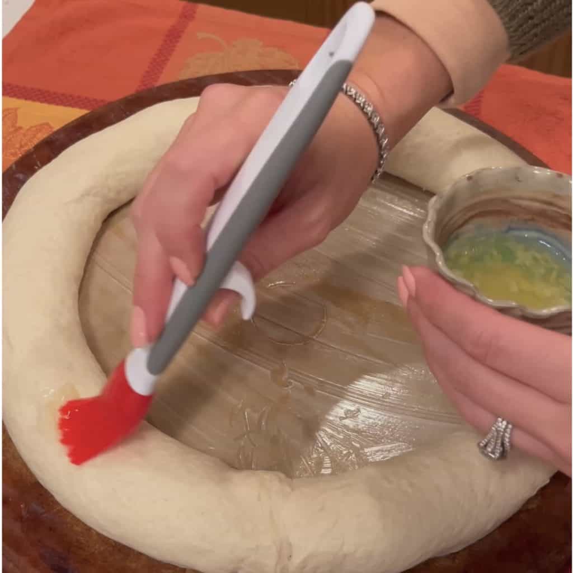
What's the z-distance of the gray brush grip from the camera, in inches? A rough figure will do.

14 inches

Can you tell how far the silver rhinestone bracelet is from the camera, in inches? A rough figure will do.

18 inches

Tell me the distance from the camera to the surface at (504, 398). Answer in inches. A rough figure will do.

16 inches

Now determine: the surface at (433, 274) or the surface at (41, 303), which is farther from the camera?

the surface at (41, 303)

